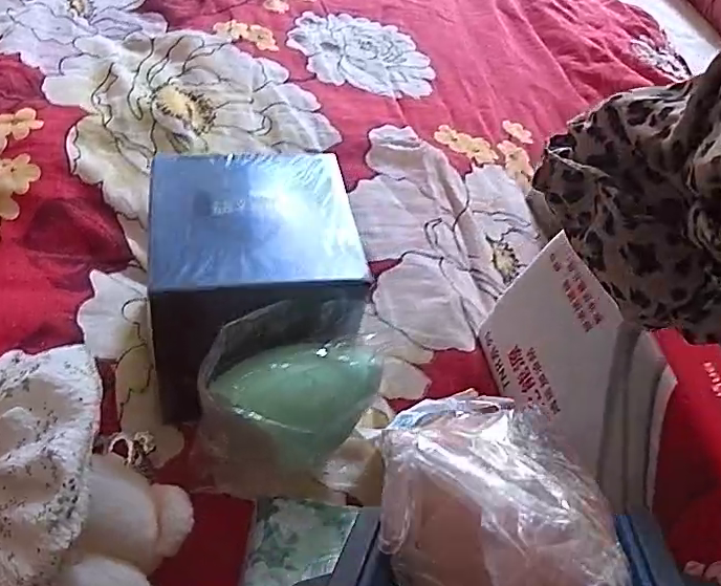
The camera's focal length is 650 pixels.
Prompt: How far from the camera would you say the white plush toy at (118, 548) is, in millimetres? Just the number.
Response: 169

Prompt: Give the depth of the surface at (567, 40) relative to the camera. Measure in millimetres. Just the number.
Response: 545

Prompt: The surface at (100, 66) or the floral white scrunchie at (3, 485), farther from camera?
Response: surface at (100, 66)

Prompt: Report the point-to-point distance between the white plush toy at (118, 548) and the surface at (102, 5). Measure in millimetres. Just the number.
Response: 366

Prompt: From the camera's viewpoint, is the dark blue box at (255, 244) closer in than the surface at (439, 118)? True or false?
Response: true

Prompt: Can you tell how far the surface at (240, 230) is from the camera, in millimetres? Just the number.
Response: 217

